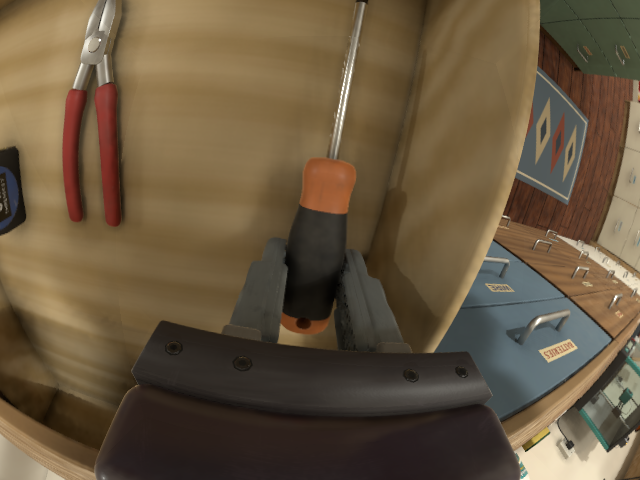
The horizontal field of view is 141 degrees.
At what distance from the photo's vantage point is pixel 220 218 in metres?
0.174

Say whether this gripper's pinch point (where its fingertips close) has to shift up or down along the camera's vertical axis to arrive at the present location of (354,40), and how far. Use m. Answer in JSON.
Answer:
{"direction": "up", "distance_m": 0.110}

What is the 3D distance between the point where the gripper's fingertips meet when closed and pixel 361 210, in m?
0.062

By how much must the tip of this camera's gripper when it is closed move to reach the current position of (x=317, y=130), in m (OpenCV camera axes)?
(0.003, -0.085, 0.006)

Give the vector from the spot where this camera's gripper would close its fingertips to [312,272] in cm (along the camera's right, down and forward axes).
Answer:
(0.1, 0.2, -2.3)

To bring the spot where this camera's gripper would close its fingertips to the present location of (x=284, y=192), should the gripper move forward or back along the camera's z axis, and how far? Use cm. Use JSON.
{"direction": "forward", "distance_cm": 2.1}

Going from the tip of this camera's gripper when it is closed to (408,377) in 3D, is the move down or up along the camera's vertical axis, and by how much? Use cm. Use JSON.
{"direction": "down", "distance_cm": 2.2}

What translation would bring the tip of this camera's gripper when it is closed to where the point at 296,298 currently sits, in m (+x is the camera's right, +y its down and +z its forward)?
(-0.007, 0.017, -0.017)

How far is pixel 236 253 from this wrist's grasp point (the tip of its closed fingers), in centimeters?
6.7

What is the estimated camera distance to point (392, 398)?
0.052 meters

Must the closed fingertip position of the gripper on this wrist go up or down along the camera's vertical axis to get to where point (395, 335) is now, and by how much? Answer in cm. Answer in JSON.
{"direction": "down", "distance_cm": 2.0}

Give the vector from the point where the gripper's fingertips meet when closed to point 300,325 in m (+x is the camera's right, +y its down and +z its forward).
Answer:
(-0.006, 0.035, -0.007)

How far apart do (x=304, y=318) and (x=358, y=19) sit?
0.552 ft

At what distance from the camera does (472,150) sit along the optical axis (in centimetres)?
10.0

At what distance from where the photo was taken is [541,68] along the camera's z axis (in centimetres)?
75.9

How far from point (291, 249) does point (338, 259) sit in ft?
0.079

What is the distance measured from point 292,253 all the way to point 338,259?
0.023 meters

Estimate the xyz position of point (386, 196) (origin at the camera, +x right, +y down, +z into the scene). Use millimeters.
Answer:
(49, -32, 186)

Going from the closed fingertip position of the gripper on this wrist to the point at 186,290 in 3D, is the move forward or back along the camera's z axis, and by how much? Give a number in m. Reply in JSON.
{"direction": "forward", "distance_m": 0.042}

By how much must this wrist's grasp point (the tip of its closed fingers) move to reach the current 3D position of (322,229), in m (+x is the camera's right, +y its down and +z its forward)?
(0.006, -0.019, -0.029)
